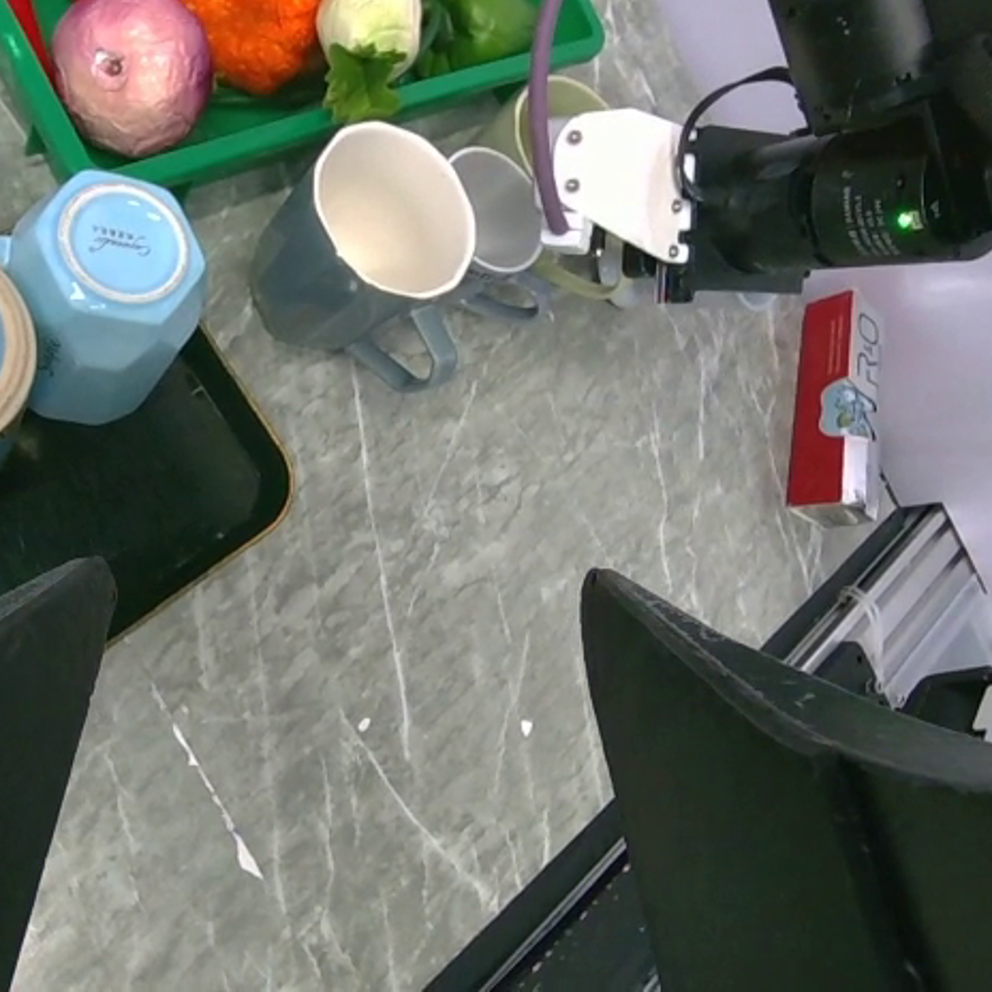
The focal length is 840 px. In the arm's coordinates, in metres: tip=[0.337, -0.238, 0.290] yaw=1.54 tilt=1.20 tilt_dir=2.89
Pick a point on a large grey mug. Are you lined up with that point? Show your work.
Large grey mug: pixel (366, 244)
Where the gripper would land if lowered straight down: (83, 655)
Error right in the image: about 0.091 m
Error up in the image: about 0.183 m
Image right, in the arm's axes = (cos(yaw), sin(yaw)) = (cos(1.54), sin(1.54)) = (0.031, 1.000)
Image up, in the arm's axes = (-sin(yaw), cos(yaw)) = (-1.000, 0.031)
Move = error right * image right + error up * image up = 0.091 * (0.031, 1.000) + 0.183 * (-1.000, 0.031) = (-0.180, 0.097) m
New position = tip + move = (0.337, -0.238) + (-0.180, 0.097) = (0.157, -0.141) m
Distance to move = sqrt((-0.180)^2 + 0.097^2) = 0.204 m
Lined up (within 0.02 m)? 0.204 >= 0.02, so no
